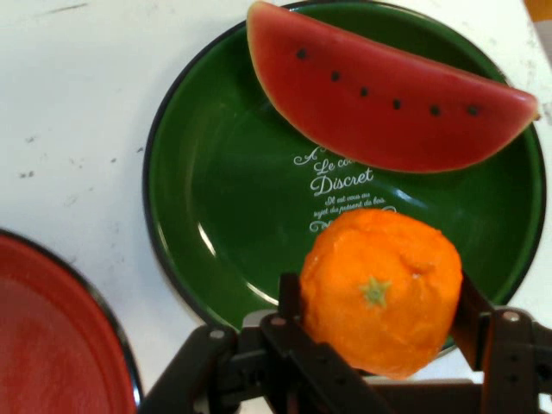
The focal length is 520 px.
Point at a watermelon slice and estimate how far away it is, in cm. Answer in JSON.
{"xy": [388, 103], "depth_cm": 27.3}
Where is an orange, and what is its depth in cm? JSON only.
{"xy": [381, 291], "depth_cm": 15.3}
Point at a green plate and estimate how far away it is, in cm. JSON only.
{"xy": [232, 216], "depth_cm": 31.4}
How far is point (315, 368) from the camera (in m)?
0.107
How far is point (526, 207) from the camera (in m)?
0.286
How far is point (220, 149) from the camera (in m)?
0.323
